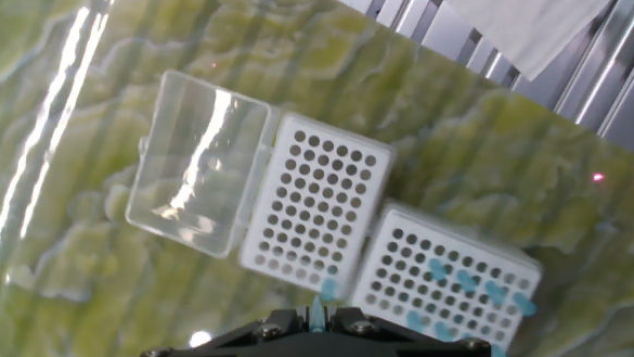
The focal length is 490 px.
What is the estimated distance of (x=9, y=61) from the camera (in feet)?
1.296

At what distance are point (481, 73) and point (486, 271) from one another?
150mm

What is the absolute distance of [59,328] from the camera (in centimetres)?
42.6

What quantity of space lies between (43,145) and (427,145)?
1.014ft

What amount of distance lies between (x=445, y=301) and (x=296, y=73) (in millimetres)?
202

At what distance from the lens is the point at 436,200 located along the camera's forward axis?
38.8cm

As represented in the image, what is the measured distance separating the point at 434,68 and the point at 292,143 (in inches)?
5.05

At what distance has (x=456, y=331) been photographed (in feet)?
1.108

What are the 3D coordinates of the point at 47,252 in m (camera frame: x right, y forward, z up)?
(-0.226, 0.417, -0.062)

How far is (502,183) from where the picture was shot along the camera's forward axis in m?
0.383

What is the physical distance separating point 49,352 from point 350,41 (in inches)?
14.44

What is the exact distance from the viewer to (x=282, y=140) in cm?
33.7

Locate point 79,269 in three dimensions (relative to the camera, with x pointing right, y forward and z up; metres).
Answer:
(-0.200, 0.417, -0.077)

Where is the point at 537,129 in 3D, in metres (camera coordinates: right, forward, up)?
(0.169, 0.375, 0.038)

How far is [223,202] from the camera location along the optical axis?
399 millimetres

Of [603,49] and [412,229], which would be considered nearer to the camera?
[412,229]

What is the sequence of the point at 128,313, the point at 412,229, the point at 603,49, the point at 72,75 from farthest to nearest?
the point at 128,313 > the point at 72,75 > the point at 603,49 > the point at 412,229

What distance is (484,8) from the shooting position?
366 millimetres

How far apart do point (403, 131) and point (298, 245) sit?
0.401 ft

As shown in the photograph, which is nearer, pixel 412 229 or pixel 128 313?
pixel 412 229

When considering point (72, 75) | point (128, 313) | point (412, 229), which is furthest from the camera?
point (128, 313)

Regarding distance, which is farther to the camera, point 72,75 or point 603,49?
point 72,75

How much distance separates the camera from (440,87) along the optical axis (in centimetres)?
37.6
